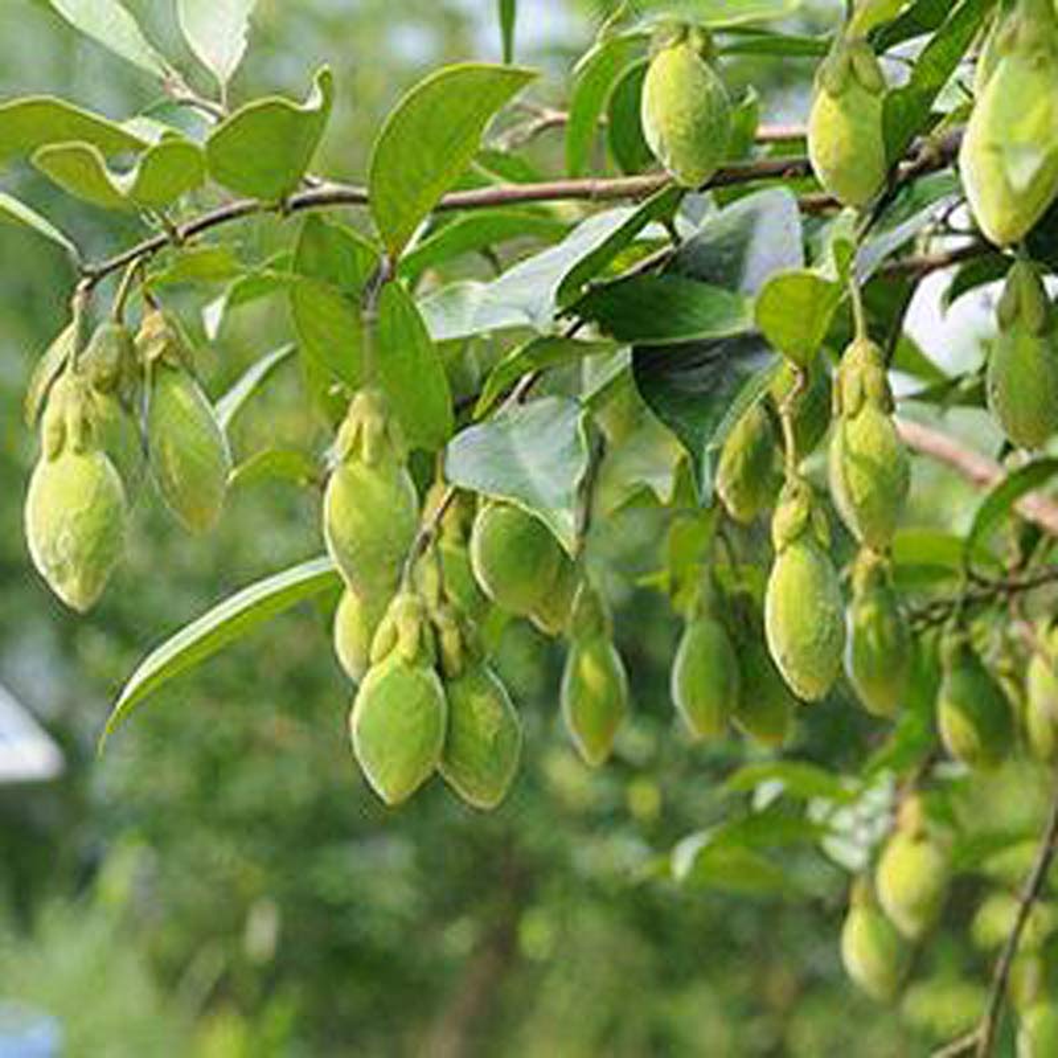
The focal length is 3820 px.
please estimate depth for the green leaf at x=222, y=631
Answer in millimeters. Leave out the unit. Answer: 738
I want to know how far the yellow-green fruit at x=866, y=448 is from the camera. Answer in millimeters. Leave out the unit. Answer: 681
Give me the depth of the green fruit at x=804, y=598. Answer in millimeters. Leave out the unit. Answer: 699
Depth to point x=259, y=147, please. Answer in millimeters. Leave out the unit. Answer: 670
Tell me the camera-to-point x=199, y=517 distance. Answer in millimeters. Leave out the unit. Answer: 693
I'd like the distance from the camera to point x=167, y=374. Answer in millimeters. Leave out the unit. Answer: 696
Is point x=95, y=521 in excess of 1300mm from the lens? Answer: No
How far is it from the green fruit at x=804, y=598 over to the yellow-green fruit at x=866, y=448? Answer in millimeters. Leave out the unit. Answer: 34
